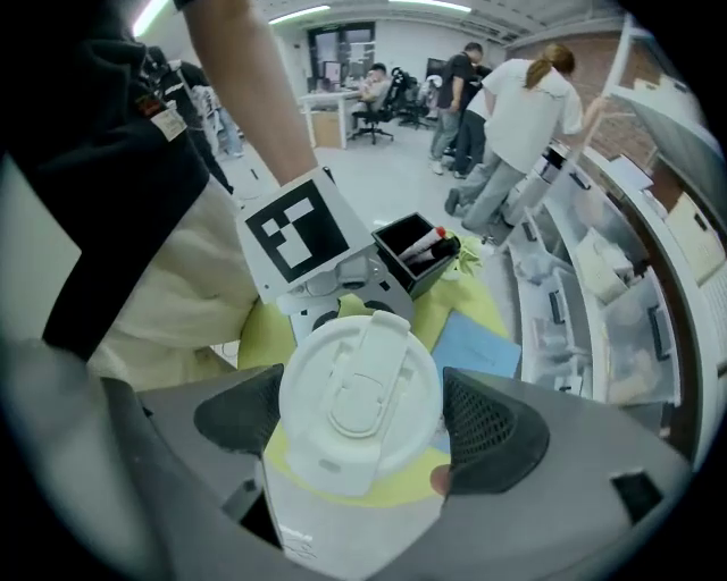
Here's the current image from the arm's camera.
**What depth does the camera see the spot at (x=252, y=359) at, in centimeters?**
roughly 26.2 centimetres

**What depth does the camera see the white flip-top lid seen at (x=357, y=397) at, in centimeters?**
roughly 7.1 centimetres

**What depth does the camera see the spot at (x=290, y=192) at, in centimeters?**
roughly 9.6 centimetres

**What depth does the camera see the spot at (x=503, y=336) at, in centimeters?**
roughly 27.9 centimetres

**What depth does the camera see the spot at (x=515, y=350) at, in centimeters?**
roughly 23.9 centimetres

